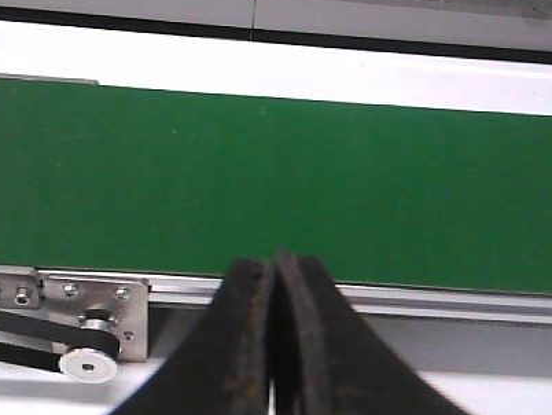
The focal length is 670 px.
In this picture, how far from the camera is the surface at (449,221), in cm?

Approximately 37.2 cm

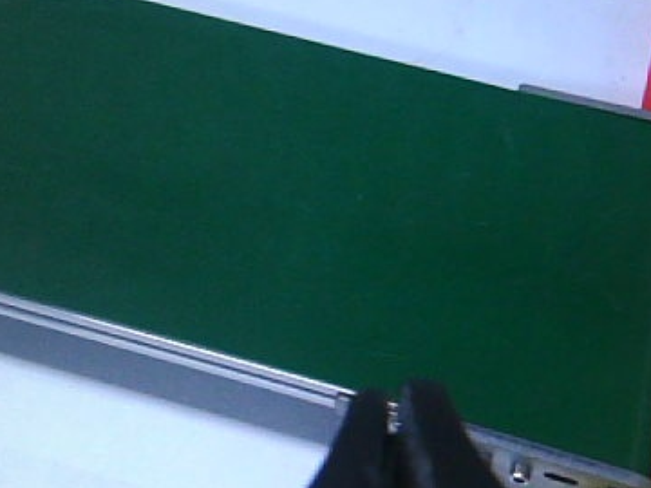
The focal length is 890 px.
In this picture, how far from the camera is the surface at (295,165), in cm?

Approximately 35.9 cm

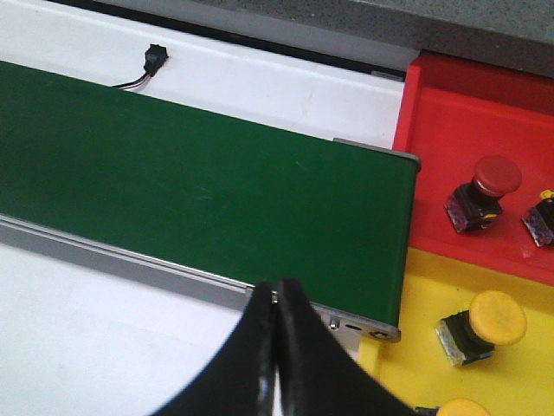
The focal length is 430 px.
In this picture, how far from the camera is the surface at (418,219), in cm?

Approximately 41.4 cm

